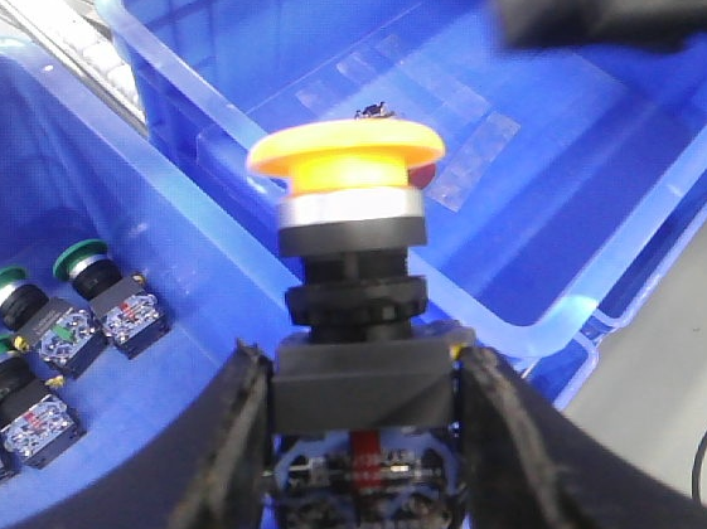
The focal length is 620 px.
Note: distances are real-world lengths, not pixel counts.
Query: From point column 226, row 375, how far is point column 163, row 97? Roughly is fine. Use a full sentence.
Result: Taking depth into account, point column 226, row 375 and point column 163, row 97 are 299 mm apart.
Query: Find out if point column 226, row 375 is farther than 69 mm from the camera
Result: yes
Query: What's the depth of point column 686, row 168 in this frame? Roughly is fine. Use a full sentence.
Result: Looking through the camera, point column 686, row 168 is about 324 mm away.
